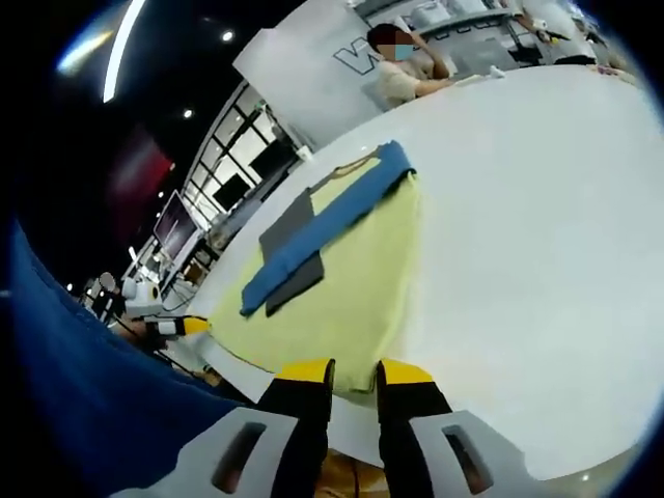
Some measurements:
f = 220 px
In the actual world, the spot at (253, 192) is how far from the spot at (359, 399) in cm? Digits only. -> 314.7
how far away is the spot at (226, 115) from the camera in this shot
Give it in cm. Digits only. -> 325.8
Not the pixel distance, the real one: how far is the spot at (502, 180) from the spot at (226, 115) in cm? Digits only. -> 490.5
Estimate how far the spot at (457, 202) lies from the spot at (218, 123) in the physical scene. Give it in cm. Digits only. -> 502.6
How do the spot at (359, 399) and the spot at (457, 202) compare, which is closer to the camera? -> spot at (359, 399)
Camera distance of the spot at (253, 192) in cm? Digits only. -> 279.8
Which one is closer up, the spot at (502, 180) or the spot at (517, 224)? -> spot at (517, 224)
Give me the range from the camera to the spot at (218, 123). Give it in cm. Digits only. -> 336.4
